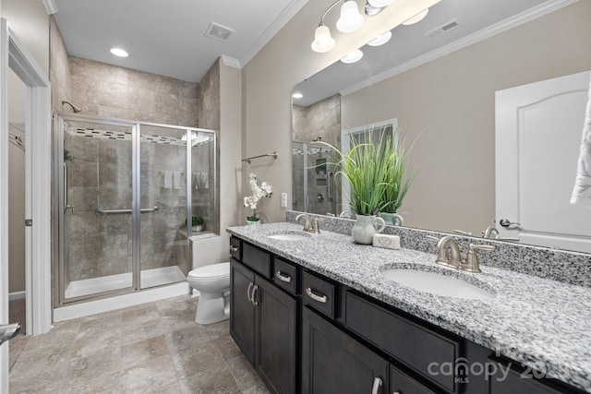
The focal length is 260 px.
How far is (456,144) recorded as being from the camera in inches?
45.1

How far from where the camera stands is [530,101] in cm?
92

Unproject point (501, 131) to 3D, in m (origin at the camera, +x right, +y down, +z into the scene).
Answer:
(0.79, -0.25, 0.99)

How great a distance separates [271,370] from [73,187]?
2.75 m

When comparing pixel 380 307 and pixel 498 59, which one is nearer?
pixel 380 307

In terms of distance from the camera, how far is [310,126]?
2.01 m

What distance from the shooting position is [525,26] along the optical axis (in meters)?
0.93

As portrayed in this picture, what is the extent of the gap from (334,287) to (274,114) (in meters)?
1.91

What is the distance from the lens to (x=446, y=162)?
118cm

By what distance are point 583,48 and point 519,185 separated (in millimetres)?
452

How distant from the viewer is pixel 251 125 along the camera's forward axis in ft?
9.45

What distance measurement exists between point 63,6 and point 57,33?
0.38 metres

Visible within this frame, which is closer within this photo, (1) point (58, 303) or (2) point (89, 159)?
(1) point (58, 303)

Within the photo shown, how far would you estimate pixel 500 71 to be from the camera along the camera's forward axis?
100cm

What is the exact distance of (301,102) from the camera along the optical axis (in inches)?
83.0

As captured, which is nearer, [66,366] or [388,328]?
[388,328]

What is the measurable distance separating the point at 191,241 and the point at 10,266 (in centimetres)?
180

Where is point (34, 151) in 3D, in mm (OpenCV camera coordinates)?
(-2031, -352, 2029)

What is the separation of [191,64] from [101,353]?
3.02 metres

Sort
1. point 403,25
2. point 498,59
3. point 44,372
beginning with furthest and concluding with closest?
point 44,372
point 403,25
point 498,59

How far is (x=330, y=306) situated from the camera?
95cm

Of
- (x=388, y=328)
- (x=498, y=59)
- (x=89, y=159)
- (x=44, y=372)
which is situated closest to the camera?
(x=388, y=328)

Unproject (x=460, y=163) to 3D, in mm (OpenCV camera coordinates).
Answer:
(716, -144, 1133)
